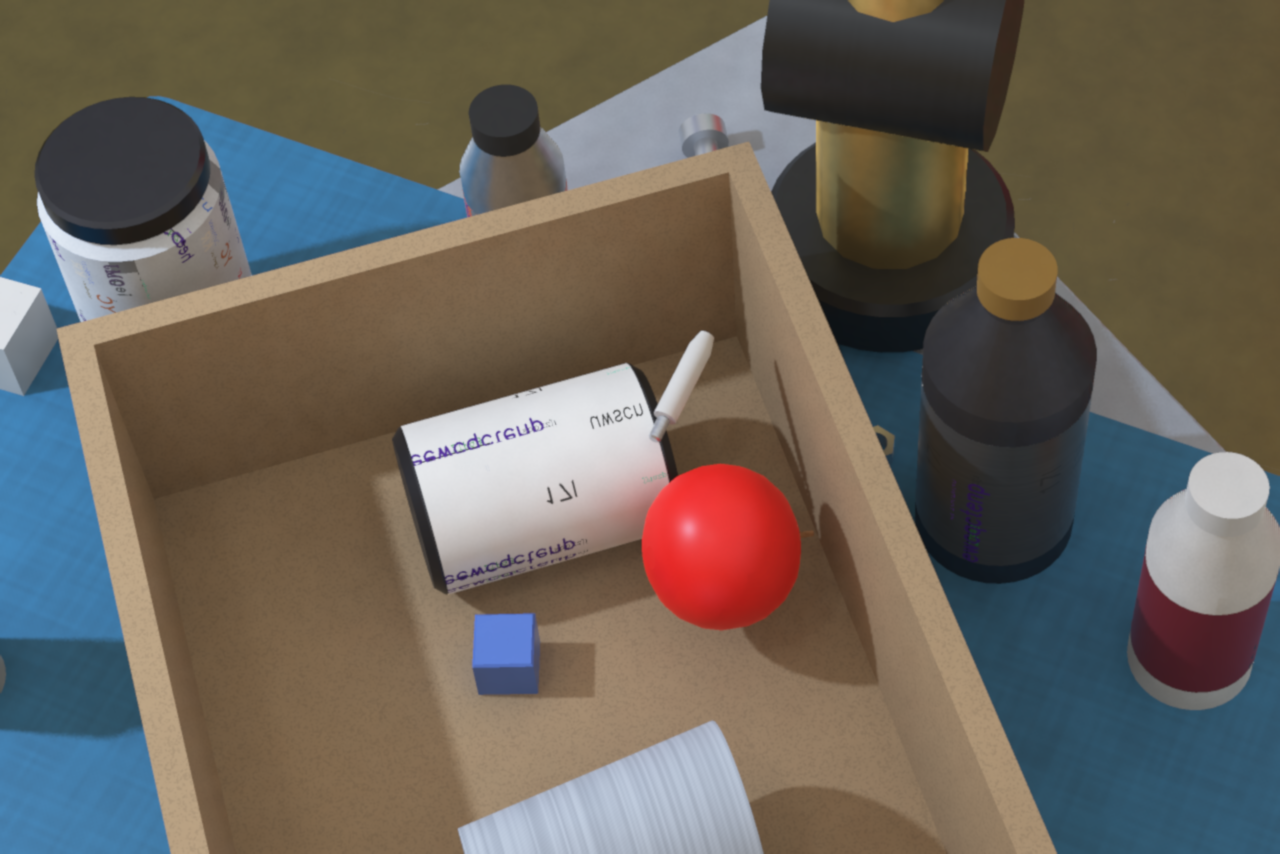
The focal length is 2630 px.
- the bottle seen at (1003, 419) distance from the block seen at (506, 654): 0.229 m
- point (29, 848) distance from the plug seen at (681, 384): 0.330 m
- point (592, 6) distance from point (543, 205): 1.369 m
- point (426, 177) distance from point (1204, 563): 1.416 m
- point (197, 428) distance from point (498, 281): 0.147 m
